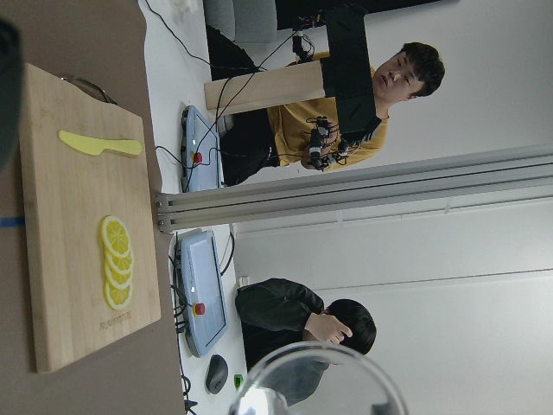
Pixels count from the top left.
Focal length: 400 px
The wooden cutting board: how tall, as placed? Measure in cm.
2.2
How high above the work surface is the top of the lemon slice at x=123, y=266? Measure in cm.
3.0
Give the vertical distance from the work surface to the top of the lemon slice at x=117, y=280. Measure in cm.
2.8
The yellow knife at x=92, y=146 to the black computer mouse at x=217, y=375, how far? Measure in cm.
77.6
